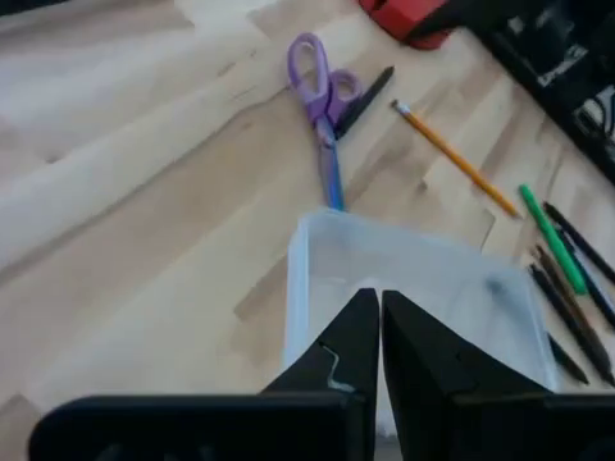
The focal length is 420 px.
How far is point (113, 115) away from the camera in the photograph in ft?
0.94

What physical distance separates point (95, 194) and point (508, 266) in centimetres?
35.4

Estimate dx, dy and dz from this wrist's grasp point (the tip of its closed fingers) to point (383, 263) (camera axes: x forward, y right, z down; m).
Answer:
(0.218, 0.042, 0.006)

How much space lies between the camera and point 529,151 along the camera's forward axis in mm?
529

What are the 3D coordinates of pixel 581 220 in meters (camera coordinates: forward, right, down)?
(0.514, 0.360, -0.013)

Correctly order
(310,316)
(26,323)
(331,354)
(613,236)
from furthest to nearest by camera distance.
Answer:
1. (613,236)
2. (310,316)
3. (26,323)
4. (331,354)

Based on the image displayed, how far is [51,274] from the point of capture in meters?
0.23

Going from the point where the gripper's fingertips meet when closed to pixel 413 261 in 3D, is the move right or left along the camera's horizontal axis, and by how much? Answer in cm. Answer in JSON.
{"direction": "right", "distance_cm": 6.9}

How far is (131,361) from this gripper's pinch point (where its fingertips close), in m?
0.17

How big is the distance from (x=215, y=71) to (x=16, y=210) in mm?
184

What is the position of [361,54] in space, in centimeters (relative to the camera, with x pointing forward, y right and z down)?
(45.5, 6.1, -19.4)

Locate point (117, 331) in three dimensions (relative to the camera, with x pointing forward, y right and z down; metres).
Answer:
(0.228, -0.100, 0.054)

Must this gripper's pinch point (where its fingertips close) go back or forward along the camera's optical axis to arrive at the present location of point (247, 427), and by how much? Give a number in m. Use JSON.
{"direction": "back", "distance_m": 0.073}

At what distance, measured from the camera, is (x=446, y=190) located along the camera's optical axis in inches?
16.14

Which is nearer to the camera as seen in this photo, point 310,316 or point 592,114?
point 310,316

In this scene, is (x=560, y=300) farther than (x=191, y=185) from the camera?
Yes

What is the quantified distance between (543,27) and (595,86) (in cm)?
11.6

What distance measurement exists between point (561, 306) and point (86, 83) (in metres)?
0.46

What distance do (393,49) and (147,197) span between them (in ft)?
1.17

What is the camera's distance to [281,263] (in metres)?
0.29

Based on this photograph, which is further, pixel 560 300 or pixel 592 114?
pixel 592 114

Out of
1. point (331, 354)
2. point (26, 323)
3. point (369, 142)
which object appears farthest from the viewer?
point (369, 142)

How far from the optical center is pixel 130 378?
0.22m

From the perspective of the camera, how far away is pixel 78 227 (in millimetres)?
244

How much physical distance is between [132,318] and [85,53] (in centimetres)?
19.1

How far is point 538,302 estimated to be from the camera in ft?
1.29

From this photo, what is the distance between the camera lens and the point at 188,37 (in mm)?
352
